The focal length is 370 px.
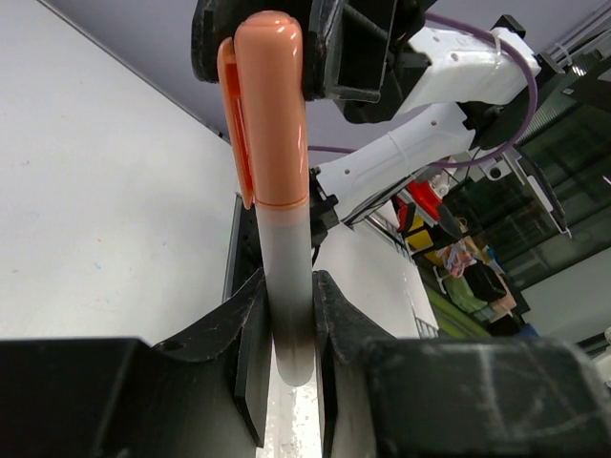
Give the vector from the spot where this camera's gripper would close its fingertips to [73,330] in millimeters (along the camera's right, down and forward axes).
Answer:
(-187, 63, 155)

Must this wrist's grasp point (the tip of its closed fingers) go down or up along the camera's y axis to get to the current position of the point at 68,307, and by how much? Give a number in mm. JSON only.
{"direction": "down", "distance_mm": 45}

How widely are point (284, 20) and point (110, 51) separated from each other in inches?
24.00

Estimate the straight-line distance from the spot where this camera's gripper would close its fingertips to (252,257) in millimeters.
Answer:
374

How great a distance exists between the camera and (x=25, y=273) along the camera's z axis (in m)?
0.300

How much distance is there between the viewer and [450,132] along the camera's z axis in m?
0.443

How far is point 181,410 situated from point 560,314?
4.516 meters

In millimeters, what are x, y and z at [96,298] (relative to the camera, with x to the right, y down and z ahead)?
(-190, 57, 334)

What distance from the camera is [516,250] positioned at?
4.073 m

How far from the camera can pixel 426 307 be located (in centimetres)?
91.0

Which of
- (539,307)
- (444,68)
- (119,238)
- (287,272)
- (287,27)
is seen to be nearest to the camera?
(287,27)

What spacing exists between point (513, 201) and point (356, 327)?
15.020ft

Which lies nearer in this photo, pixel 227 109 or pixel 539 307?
pixel 227 109

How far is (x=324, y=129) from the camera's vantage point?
2.425ft

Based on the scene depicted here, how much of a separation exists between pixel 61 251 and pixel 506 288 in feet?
10.668

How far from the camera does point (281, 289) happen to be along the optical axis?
110mm

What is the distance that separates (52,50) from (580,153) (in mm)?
4464

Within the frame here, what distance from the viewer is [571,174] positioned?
3739 mm

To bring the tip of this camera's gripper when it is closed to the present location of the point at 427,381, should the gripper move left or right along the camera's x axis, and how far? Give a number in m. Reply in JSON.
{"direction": "right", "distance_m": 0.016}

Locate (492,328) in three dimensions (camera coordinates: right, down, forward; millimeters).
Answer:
(1789, 918, 3608)

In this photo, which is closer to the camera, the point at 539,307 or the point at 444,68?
the point at 444,68

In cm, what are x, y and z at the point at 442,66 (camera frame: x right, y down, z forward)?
(11.4, -14.2, 31.4)

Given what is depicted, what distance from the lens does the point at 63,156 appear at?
0.391 m

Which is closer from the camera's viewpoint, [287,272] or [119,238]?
[287,272]

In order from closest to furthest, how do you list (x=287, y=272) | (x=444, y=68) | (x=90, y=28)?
(x=287, y=272)
(x=444, y=68)
(x=90, y=28)

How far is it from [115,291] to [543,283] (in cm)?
455.3

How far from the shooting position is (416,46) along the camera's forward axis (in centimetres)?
29.4
